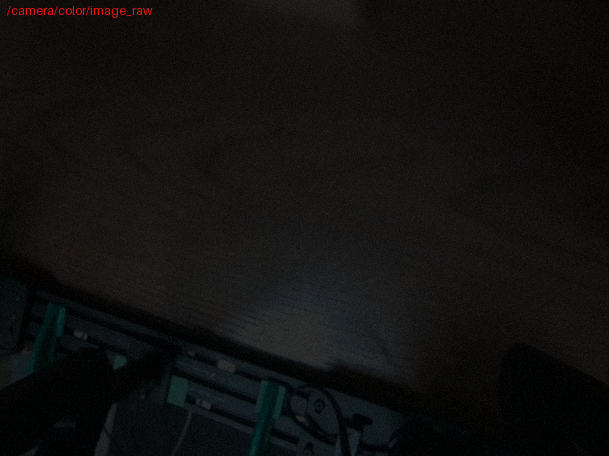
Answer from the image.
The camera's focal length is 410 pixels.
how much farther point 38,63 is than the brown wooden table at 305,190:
0.078 m
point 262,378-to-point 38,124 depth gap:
0.087 m
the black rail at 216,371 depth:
0.363 m
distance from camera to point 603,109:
0.312 m
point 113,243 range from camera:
0.414 m
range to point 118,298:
0.411 m
